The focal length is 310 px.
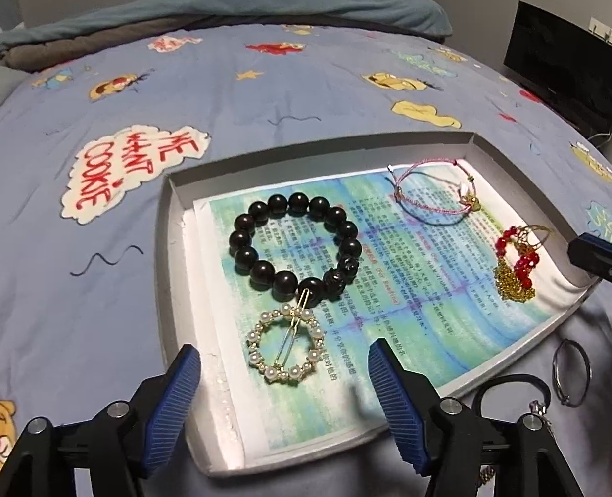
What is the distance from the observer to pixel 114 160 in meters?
0.249

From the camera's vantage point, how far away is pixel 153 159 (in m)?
0.252

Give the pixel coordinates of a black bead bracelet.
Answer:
(296,246)

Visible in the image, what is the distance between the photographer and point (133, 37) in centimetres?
65.1

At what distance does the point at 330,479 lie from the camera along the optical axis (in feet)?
0.353

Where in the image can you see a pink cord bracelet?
(434, 187)

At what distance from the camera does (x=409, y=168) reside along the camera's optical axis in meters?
0.260

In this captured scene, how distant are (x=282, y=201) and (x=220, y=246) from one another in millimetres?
53

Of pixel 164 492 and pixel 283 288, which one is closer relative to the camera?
pixel 164 492

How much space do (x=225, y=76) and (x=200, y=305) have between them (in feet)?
1.311

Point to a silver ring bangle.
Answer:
(572, 372)

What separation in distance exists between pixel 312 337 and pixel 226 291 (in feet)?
0.187

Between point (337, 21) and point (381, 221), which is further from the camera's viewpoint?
point (337, 21)

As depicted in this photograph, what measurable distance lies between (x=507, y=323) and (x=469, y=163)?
0.182 meters

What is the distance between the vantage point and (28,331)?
133 mm

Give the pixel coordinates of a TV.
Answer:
(568, 73)

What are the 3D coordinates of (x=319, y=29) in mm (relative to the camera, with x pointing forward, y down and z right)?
(756, -669, 53)

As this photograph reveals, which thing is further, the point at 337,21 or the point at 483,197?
the point at 337,21

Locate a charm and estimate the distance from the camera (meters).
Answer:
[513,389], 0.136 meters

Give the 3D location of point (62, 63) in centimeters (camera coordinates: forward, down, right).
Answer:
(58.3, -60.5, -73.3)

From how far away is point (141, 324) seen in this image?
15.1 centimetres

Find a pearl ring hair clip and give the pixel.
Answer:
[285, 342]

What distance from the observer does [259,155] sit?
0.214 m
